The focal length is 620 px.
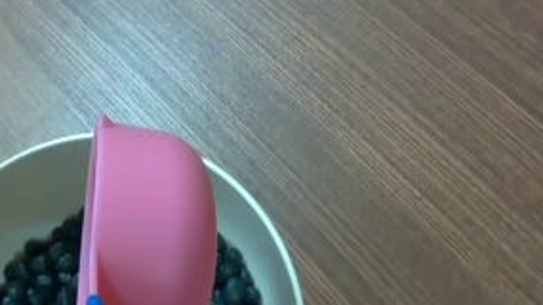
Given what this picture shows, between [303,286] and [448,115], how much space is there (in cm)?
12.0

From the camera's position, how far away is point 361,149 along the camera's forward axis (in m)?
0.353

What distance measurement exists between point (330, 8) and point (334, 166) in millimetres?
101

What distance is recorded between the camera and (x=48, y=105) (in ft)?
1.248

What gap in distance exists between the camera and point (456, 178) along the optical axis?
34.4 centimetres

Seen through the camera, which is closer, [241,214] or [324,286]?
[241,214]

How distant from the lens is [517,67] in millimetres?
365

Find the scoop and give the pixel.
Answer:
(153, 248)

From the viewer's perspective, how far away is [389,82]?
0.367 metres

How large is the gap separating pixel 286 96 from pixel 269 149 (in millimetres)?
34

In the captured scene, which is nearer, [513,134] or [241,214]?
[241,214]

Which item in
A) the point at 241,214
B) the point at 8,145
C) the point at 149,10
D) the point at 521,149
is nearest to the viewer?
the point at 241,214

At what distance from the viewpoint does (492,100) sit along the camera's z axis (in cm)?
35.9

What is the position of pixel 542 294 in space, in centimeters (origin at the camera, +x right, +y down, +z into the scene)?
(12.3, 6.7, 31.9)

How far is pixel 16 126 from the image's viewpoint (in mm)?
376

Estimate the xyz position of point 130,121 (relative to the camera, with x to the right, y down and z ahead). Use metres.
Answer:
(-0.086, -0.019, 0.371)

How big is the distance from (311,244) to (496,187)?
0.095 m

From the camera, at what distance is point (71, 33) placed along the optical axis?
40.0 centimetres
